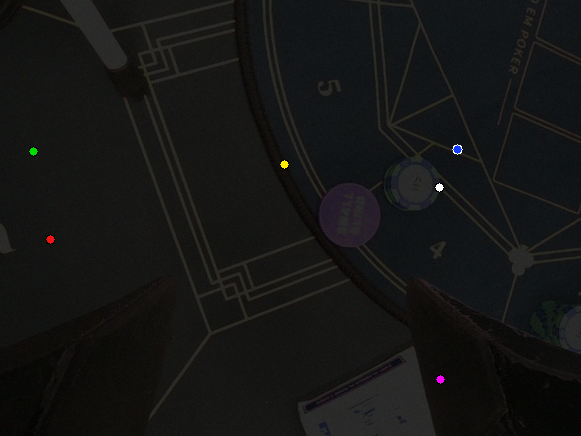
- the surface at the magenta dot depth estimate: 4.3 in
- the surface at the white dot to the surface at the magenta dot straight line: 8.6 in
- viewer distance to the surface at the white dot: 11.8 in
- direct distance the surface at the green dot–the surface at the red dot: 2.3 in
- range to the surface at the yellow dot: 11.1 in
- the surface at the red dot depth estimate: 10.4 in
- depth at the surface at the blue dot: 11.9 in
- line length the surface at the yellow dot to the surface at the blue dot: 5.5 in
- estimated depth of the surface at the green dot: 10.3 in
